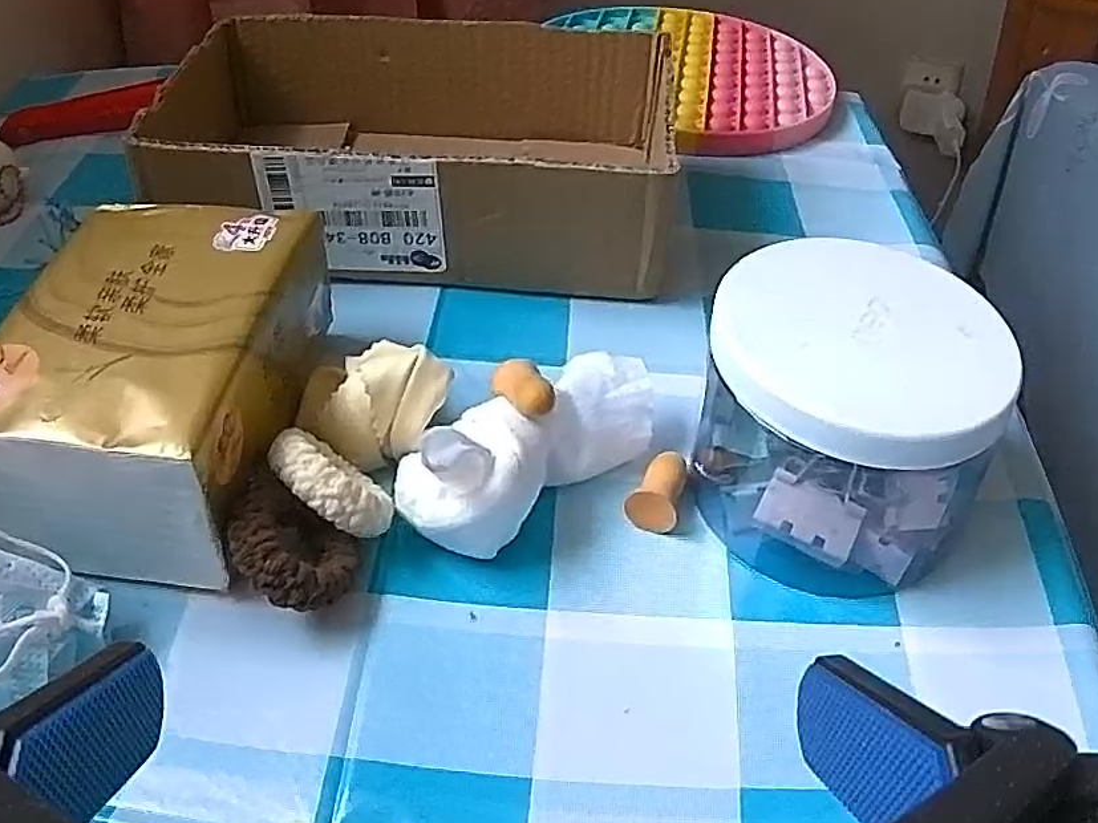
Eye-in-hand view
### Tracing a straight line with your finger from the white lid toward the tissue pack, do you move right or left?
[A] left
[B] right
A

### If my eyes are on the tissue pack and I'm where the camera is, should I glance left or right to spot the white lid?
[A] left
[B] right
B

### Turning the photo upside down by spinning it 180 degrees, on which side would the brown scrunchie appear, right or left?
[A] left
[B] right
B

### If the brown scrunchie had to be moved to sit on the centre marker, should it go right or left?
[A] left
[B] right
B

